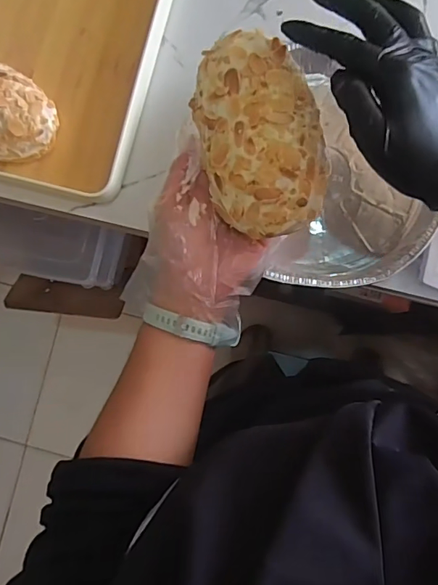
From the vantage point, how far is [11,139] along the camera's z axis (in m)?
0.435

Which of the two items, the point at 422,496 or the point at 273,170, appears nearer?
the point at 422,496

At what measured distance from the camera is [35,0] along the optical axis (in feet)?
1.566

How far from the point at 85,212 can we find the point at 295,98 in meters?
0.246

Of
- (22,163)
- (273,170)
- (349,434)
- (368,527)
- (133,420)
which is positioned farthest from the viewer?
(22,163)

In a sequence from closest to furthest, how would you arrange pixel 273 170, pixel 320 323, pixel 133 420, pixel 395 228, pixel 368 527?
1. pixel 368 527
2. pixel 273 170
3. pixel 133 420
4. pixel 395 228
5. pixel 320 323

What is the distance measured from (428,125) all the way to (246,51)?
0.422ft

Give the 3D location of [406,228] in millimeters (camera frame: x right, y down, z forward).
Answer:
(172, -59, 423)

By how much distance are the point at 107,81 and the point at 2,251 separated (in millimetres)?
614

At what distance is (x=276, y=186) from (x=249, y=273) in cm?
7.2

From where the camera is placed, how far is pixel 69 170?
455 millimetres

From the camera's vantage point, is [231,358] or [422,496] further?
[231,358]

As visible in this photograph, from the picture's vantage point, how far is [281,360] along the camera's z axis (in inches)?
48.71

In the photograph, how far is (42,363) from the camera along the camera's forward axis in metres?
1.340

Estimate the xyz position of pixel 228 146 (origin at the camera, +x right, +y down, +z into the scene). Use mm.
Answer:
(7, -98, 315)

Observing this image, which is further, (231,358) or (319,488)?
(231,358)

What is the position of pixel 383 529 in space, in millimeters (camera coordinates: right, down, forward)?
(62, 88, 176)

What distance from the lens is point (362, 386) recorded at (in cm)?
40.7

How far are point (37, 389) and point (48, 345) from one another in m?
0.126

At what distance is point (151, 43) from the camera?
17.47 inches

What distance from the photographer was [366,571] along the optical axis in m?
0.166

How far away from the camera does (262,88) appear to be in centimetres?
30.6

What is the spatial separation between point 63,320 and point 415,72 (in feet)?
3.997
